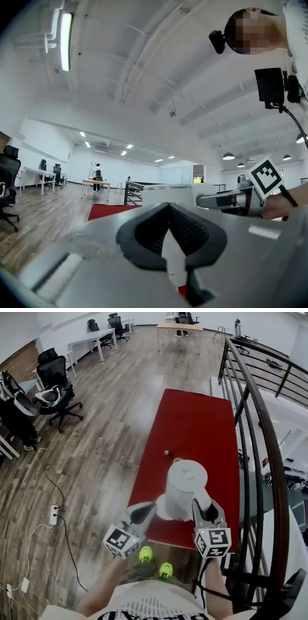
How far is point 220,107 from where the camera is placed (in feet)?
7.12

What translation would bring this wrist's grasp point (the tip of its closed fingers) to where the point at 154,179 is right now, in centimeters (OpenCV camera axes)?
(2.5, 181.5, 640.2)

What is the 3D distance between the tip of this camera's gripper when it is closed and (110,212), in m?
0.92

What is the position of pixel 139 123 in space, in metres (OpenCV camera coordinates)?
(-0.467, -0.924, 2.770)

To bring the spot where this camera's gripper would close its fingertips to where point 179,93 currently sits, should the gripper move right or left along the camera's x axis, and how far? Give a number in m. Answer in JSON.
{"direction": "right", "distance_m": 0.670}

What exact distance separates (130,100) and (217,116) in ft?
10.24

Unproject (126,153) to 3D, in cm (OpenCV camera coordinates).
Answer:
(-189.2, -6.4, 610.1)

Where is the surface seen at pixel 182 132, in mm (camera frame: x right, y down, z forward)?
(1194, -914, 3666)

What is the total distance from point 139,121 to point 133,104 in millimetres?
612

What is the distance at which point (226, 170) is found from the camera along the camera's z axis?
4709 mm

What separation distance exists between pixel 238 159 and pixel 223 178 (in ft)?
5.50

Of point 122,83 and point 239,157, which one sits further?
point 239,157

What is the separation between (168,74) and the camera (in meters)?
1.75

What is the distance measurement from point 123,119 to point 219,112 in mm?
3177

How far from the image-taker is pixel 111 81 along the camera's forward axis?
1920 mm

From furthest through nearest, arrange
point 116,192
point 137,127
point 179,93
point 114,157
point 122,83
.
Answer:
point 114,157
point 116,192
point 137,127
point 179,93
point 122,83

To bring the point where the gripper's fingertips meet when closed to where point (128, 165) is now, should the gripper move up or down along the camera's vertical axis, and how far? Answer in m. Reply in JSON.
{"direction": "down", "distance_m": 0.717}

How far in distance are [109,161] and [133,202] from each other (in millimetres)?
4941

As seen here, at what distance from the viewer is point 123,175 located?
6082mm

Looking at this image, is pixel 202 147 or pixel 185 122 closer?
pixel 185 122

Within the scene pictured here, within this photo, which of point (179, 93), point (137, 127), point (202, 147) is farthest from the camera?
point (202, 147)

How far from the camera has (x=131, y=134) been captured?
2603 millimetres

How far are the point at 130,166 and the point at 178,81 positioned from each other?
5.67 metres

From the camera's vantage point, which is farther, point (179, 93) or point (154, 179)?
point (154, 179)

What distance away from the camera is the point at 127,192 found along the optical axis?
2209mm

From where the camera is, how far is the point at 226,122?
2.96m

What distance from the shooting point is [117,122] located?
2.44 meters
